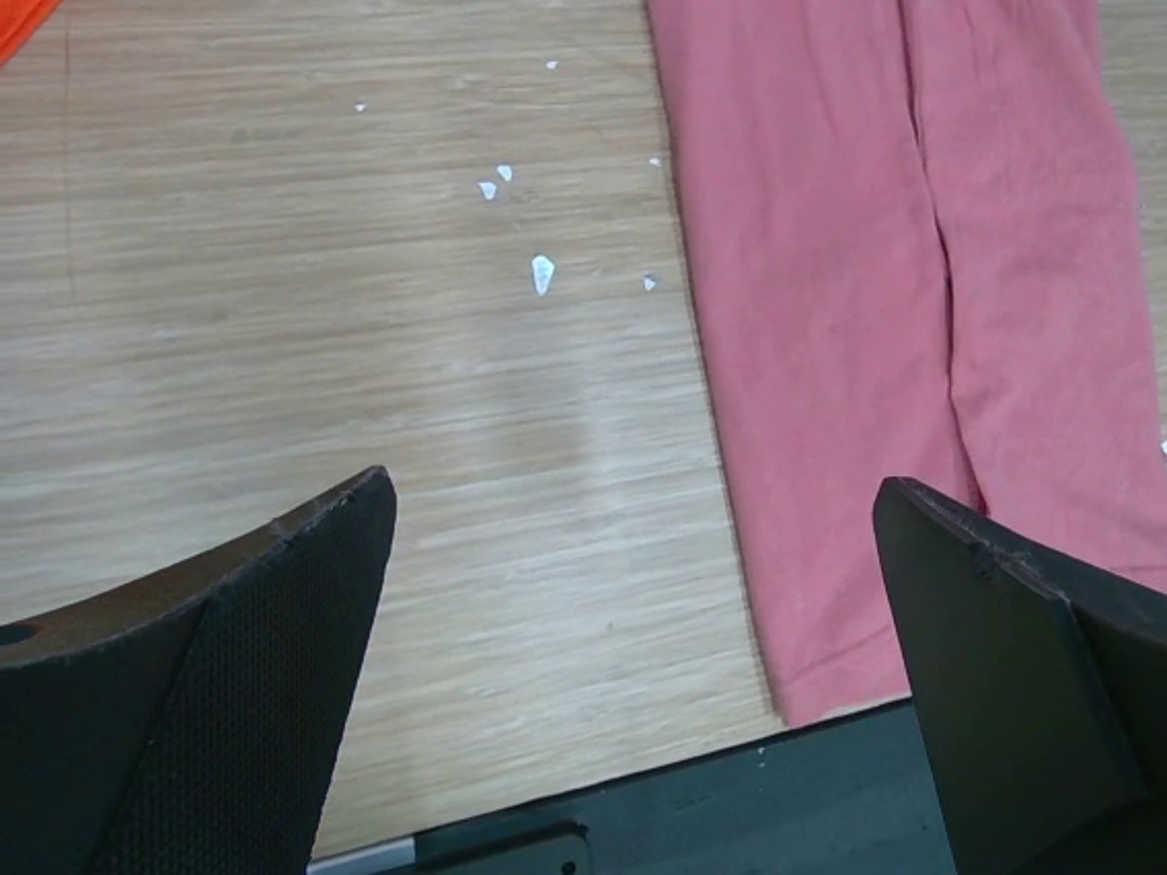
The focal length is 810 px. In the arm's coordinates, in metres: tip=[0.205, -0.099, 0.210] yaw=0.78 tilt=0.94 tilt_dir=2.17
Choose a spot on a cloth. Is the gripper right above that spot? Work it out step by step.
Cloth: at (907, 179)
Going straight down, the gripper lands at: (530, 451)
Error right in the picture: about 0.179 m
Error up in the picture: about 0.130 m
Picture right, in the arm's axes = (cos(yaw), sin(yaw)) = (cos(0.78), sin(0.78)) = (0.711, 0.703)
Picture up, in the arm's axes = (-sin(yaw), cos(yaw)) = (-0.703, 0.711)
Move = error right * picture right + error up * picture up = 0.179 * (0.711, 0.703) + 0.130 * (-0.703, 0.711) = (0.036, 0.218) m
New position = tip + move = (0.205, -0.099) + (0.036, 0.218) = (0.241, 0.119) m
Distance to move = sqrt(0.036^2 + 0.218^2) = 0.221 m
Lined up (within 0.02 m)? 0.221 >= 0.02, so no
